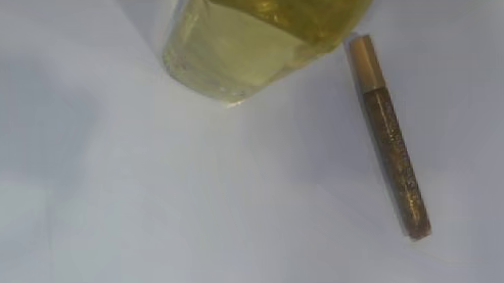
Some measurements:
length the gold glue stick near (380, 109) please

129 mm

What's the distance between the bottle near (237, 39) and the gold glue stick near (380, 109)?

152 mm

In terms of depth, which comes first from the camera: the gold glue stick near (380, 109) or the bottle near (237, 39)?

the bottle

